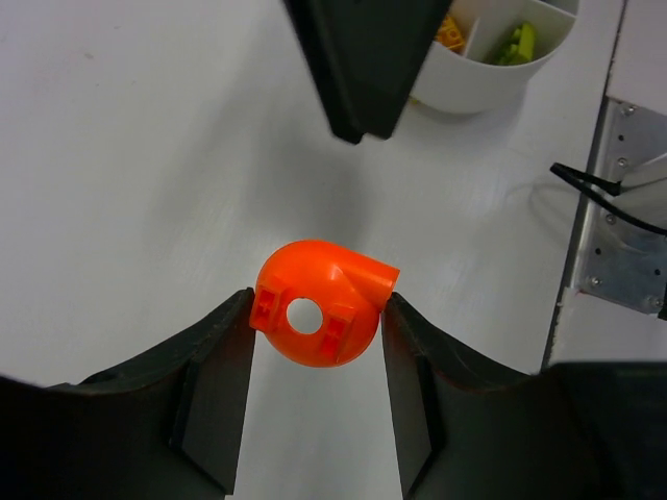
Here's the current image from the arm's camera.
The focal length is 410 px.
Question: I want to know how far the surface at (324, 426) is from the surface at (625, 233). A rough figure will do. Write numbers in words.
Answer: three hundred twenty-six millimetres

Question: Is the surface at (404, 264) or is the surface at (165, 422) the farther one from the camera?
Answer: the surface at (404, 264)

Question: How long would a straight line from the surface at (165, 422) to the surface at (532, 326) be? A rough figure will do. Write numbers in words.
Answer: three hundred sixty-six millimetres

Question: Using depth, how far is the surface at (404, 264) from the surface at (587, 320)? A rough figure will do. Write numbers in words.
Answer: one hundred seventy-four millimetres

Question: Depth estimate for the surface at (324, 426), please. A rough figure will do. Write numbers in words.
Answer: three hundred thirty-six millimetres

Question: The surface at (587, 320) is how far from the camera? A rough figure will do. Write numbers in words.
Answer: three hundred sixty-eight millimetres

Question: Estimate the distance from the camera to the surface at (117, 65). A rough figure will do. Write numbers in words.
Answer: three hundred seventy-three millimetres

